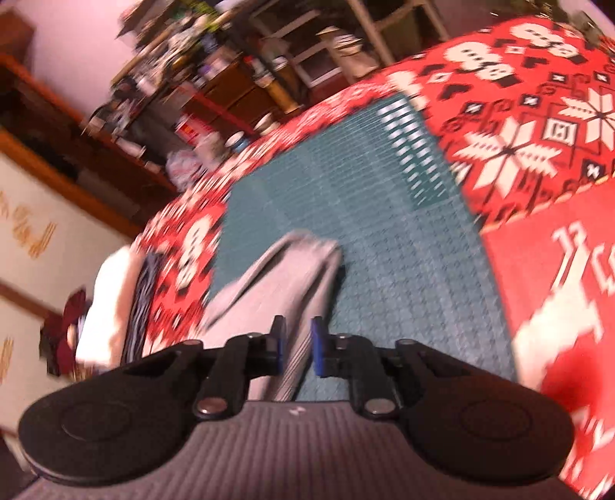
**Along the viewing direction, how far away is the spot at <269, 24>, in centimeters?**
~131.1 cm.

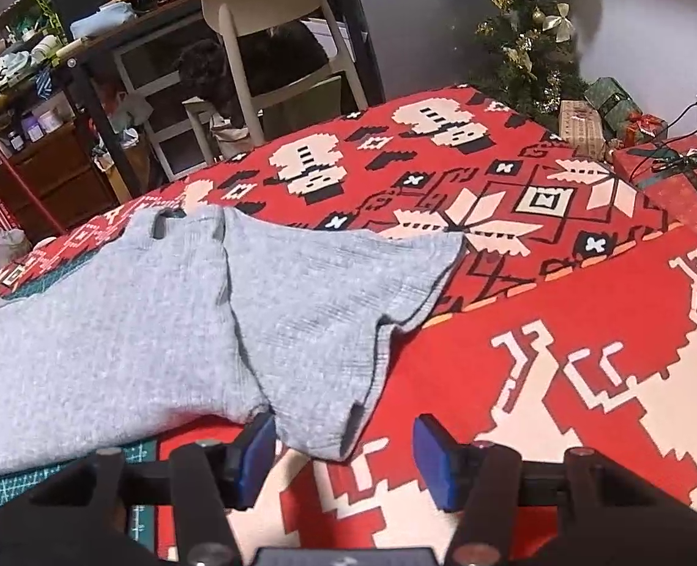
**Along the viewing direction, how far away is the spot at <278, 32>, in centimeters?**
~91.3 cm.

